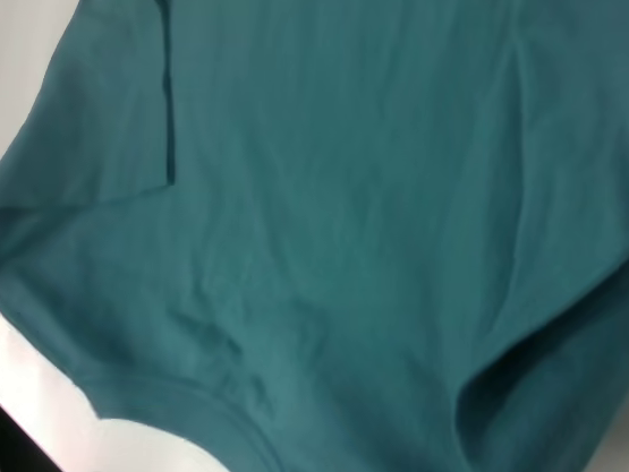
Estimate the distance between the camera and the surface at (35, 395).
1: 26.7 centimetres
2: 57.4 centimetres
3: 12.5 centimetres
Answer: 2
Report the depth value at the surface at (101, 350).
1: 79.1 centimetres
2: 27.4 centimetres
3: 46.5 centimetres
4: 16.1 centimetres
Answer: 3
Please tell me the depth of the surface at (405, 357) as seen from the camera.
1: 96.8 centimetres
2: 41.4 centimetres
3: 63.3 centimetres
4: 27.1 centimetres
Answer: 4
Taking depth into account, what's the distance between the surface at (35, 395) and the surface at (135, 377)?
1: 41.5 centimetres
2: 4.1 centimetres
3: 8.9 centimetres
4: 19.2 centimetres
Answer: 4
With the surface at (370, 389) as zero, what's the depth of the surface at (135, 377)?
1: 130.2 centimetres
2: 30.5 centimetres
3: 14.8 centimetres
4: 63.0 centimetres
Answer: 3
Check whether the surface at (308, 340) lies at a greater depth than the surface at (591, 126).
1: Yes
2: No
Answer: 1
How long would a straight line from the surface at (591, 126) to the surface at (308, 340) be?
1: 7.3 centimetres
2: 3.5 centimetres
3: 15.4 centimetres
4: 1.6 centimetres
Answer: 3
